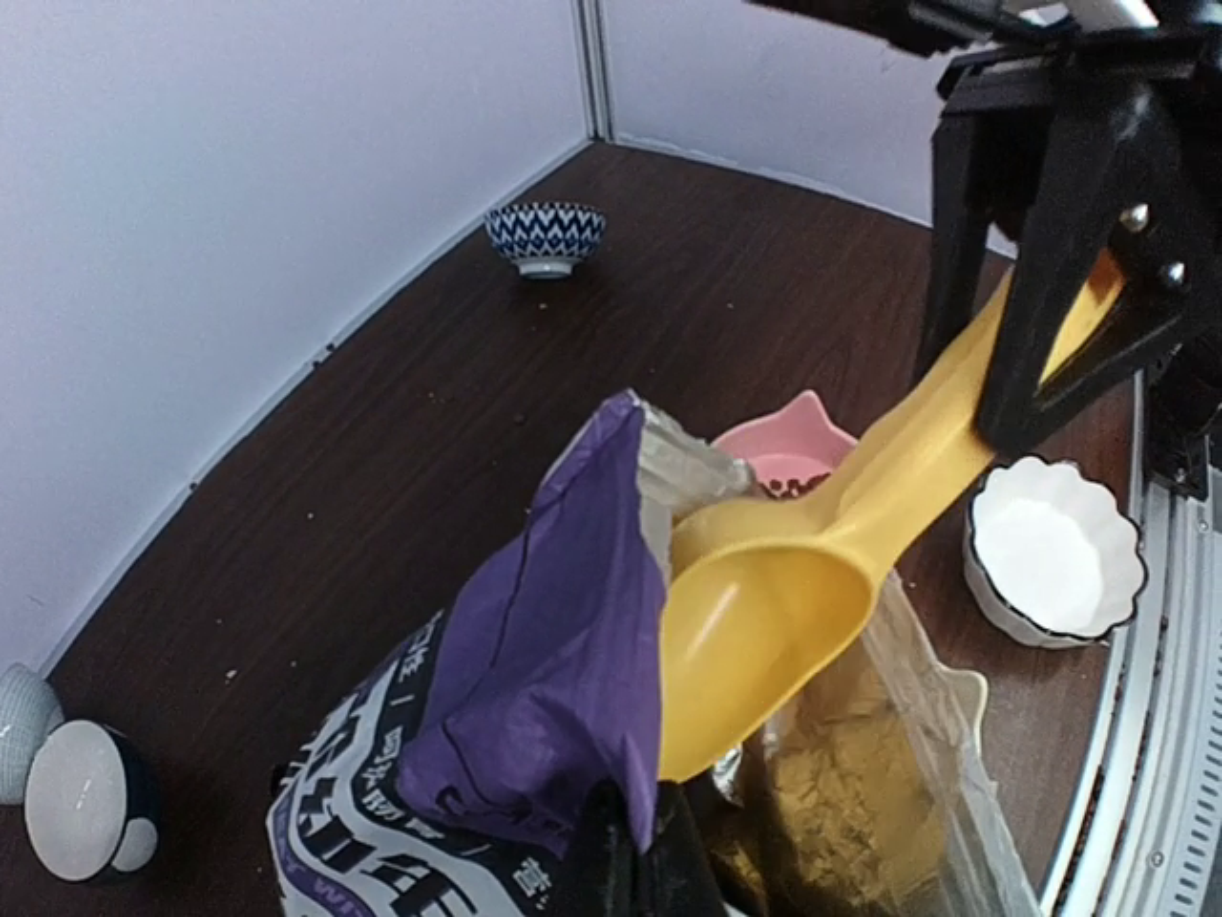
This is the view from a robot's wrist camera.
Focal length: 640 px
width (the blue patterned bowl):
3.9 inches.
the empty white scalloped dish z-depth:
15.0 inches.
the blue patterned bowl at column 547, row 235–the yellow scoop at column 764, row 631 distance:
18.1 inches.
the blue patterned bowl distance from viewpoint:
21.0 inches.
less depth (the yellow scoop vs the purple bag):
The purple bag.
